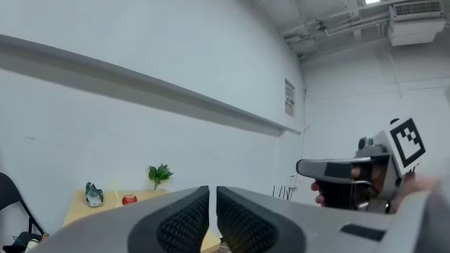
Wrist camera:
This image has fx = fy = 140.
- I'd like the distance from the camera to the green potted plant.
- 37.1 inches
